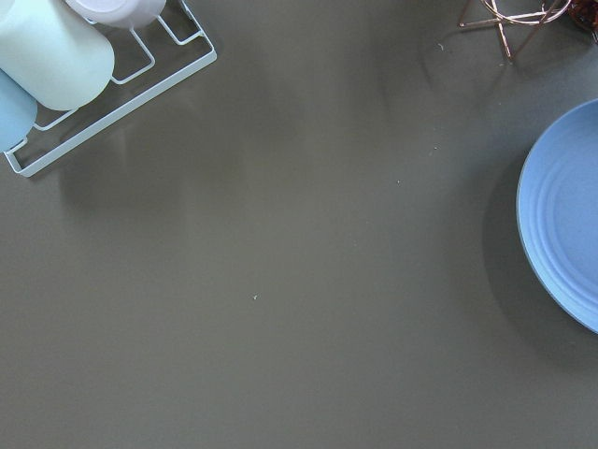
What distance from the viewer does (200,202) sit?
41.6 centimetres

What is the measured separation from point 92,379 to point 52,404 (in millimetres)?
41

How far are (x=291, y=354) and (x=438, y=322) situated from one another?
0.134 m

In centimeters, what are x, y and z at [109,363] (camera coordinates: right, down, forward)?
(-17.2, 12.3, 39.3)

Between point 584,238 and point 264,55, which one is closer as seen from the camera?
point 584,238

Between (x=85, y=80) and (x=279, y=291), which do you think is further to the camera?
(x=279, y=291)

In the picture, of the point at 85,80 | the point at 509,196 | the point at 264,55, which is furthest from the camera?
the point at 264,55

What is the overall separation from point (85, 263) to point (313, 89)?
10.87 inches

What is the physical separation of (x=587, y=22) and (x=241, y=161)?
1.187ft

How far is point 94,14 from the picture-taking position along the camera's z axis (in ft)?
0.985

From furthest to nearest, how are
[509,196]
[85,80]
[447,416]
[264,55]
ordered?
[264,55]
[509,196]
[447,416]
[85,80]

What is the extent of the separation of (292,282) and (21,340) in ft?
0.845

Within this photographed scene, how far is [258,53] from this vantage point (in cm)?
44.1

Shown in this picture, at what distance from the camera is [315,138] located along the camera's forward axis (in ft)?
1.384

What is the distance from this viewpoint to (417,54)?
432 mm

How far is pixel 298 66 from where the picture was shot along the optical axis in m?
0.436

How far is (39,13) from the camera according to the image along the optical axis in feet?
0.936

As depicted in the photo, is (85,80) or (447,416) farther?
(447,416)

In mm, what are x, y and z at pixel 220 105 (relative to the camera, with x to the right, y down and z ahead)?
(-79, -121, 433)

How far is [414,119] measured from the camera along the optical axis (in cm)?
42.1

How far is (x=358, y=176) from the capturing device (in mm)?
413

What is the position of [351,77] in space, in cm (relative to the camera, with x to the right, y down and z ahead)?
(5.2, -14.9, 43.1)
